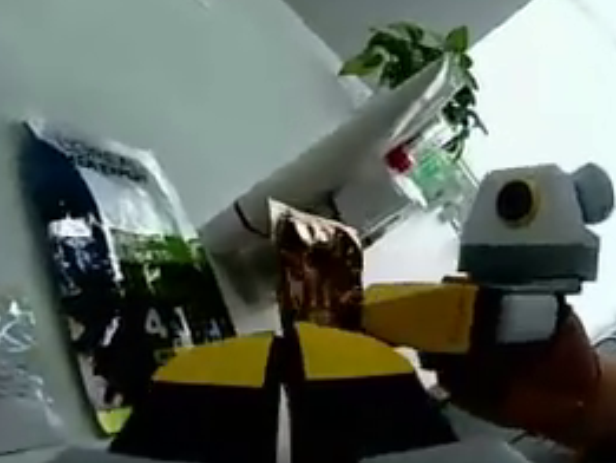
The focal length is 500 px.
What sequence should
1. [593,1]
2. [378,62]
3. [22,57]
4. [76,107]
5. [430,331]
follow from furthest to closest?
[593,1]
[378,62]
[76,107]
[22,57]
[430,331]

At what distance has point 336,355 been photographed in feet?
0.324

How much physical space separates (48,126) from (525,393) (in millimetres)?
299

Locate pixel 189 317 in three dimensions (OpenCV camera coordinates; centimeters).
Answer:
(-6.1, 4.7, 25.8)

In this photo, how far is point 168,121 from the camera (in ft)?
1.198

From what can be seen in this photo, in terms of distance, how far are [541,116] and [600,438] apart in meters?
2.668

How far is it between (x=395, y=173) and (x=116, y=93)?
19.5cm

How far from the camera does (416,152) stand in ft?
1.097

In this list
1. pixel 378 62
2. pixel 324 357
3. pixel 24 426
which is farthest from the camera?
pixel 378 62

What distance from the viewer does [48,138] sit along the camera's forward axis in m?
0.226

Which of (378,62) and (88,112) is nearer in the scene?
(88,112)

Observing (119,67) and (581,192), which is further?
(119,67)

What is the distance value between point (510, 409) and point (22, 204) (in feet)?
0.895

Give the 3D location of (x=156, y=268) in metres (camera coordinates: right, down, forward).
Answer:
(-0.078, 0.021, 0.255)

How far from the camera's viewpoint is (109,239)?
0.763 ft

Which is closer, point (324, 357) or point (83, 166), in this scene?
point (324, 357)

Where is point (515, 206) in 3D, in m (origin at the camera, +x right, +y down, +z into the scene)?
(0.115, -0.009, 0.260)

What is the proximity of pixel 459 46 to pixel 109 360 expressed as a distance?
52.75 inches

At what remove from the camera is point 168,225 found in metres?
0.285

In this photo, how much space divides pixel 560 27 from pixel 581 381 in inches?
114.53

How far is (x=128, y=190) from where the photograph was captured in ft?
0.872

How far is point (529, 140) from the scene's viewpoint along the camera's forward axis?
8.459 feet

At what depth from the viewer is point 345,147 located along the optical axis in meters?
0.278
